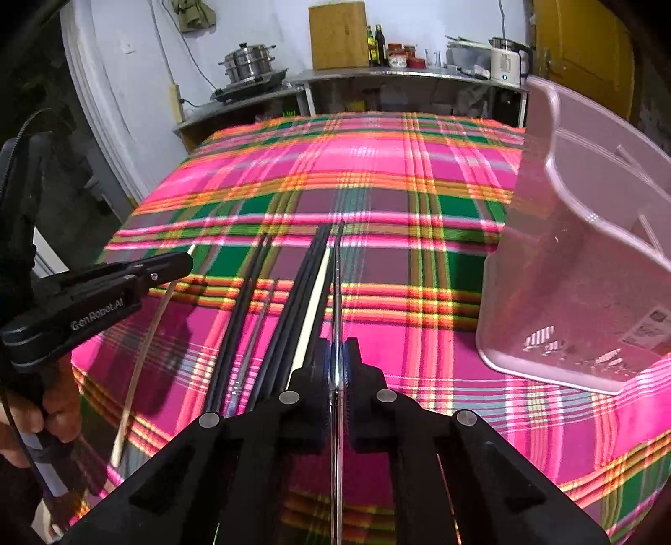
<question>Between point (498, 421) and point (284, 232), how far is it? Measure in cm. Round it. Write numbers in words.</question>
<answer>twenty-two centimetres</answer>
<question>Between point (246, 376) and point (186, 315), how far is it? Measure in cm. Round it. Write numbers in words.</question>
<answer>eight centimetres</answer>
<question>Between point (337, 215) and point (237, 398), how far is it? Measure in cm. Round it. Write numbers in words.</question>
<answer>seventeen centimetres</answer>
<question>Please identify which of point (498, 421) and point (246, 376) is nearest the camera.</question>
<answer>point (498, 421)</answer>
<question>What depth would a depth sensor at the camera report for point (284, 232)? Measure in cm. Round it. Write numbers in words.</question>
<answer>twenty-three centimetres</answer>
